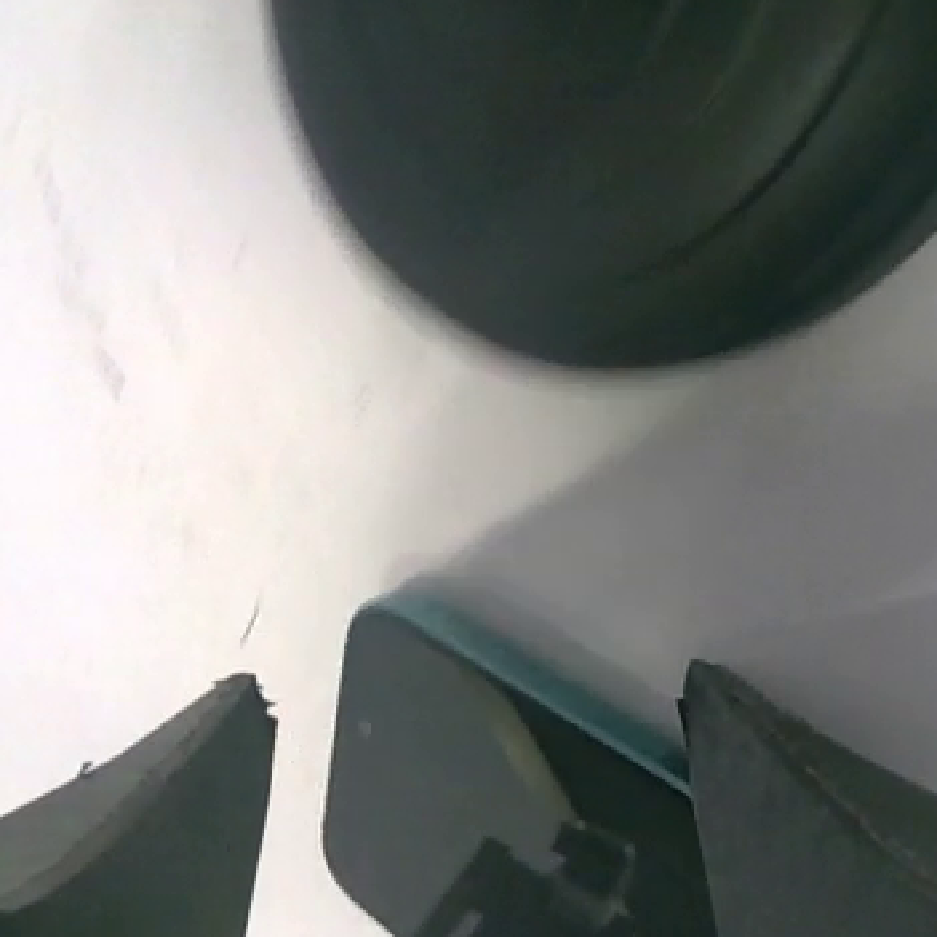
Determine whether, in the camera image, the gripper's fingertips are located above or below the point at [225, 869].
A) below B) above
B
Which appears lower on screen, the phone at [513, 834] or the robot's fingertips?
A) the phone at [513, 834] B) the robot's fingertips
A
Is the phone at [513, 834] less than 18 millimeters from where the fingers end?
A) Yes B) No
B
